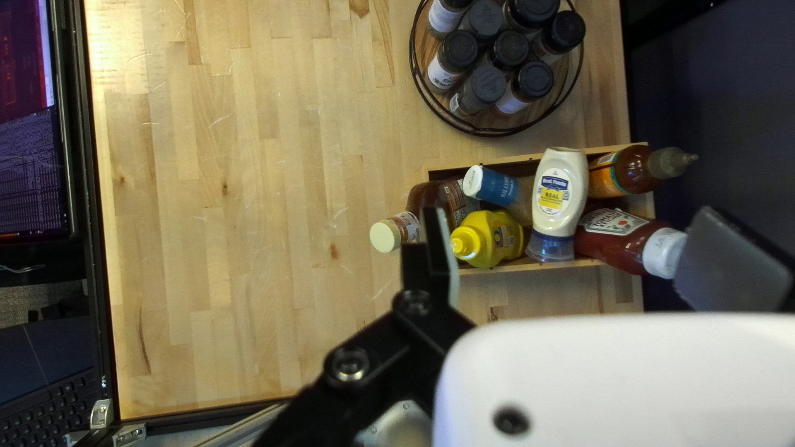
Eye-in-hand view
**Depth comparison between the keyboard and the round tray: which is farther?**
the keyboard

**I want to know how far the mayonnaise bottle @ (561, 174) is from the camera.**
50.9 cm

**length the mayonnaise bottle @ (561, 174) please**
13.8 cm

